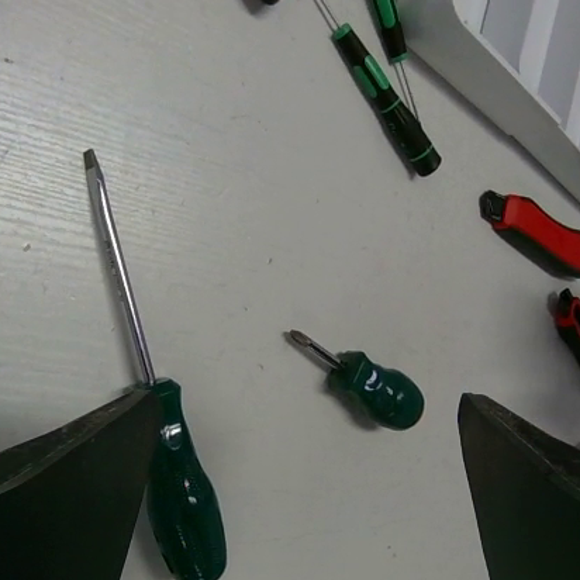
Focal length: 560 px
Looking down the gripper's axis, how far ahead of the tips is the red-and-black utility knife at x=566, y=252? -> 26.0 cm ahead.
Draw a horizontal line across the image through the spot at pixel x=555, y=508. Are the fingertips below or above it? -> The fingertips appear above the spot at pixel x=555, y=508 in the image.
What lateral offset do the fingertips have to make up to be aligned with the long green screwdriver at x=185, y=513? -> Approximately 5.6 cm to the left.
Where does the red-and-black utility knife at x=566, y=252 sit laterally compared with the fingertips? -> About 19.9 cm to the right.
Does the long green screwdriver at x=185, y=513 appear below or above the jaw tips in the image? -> In the image, the long green screwdriver at x=185, y=513 is below the jaw tips.
